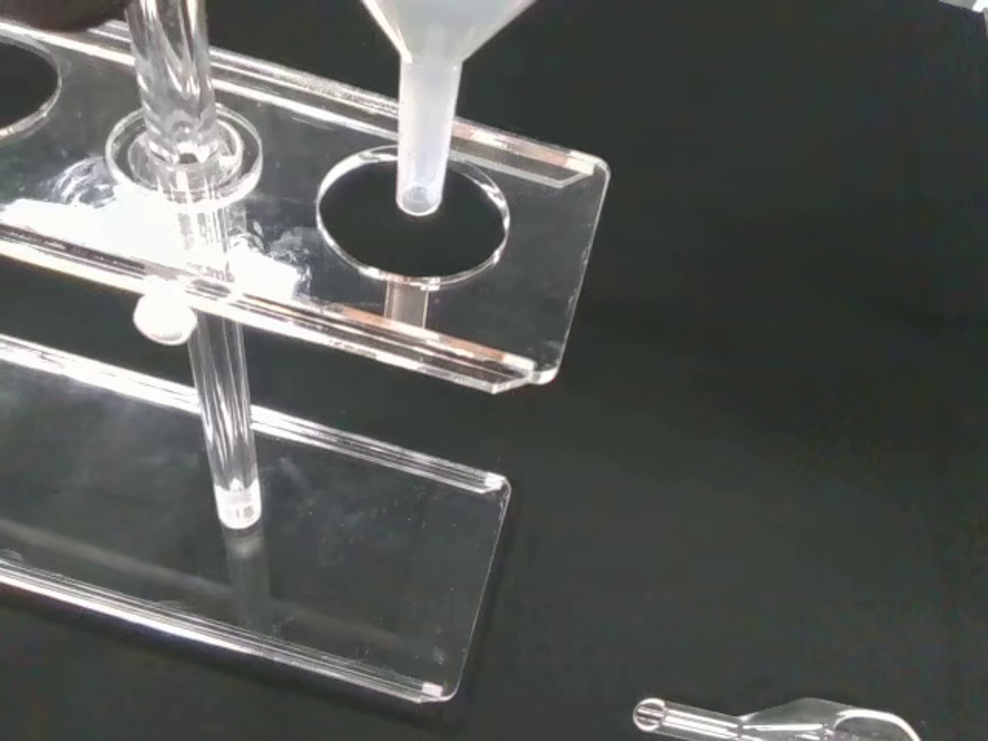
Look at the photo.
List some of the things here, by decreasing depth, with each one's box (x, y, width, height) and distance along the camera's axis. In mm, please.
- clear acrylic rack: [0, 23, 608, 679], 366 mm
- clear glass tube: [127, 0, 134, 530], 199 mm

